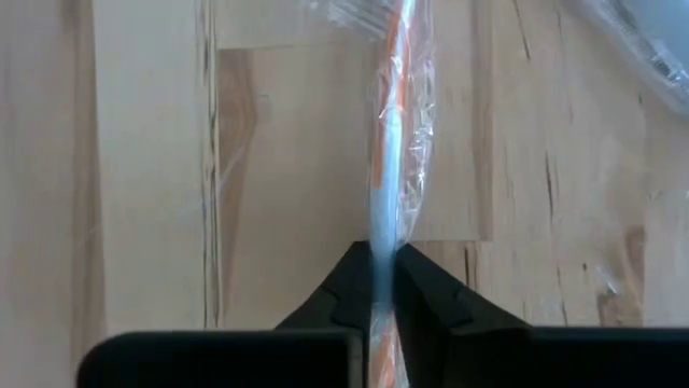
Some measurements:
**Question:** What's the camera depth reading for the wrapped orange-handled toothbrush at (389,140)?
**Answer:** That's 9.1 centimeters.

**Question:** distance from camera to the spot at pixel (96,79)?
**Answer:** The spot at pixel (96,79) sits about 9.5 centimeters away.

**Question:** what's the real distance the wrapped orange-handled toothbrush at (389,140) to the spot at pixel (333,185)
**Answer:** My estimate is 1.9 centimeters.

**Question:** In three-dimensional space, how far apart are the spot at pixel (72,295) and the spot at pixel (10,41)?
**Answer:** About 7.3 centimeters.

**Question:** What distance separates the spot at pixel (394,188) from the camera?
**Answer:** 9.2 centimeters.

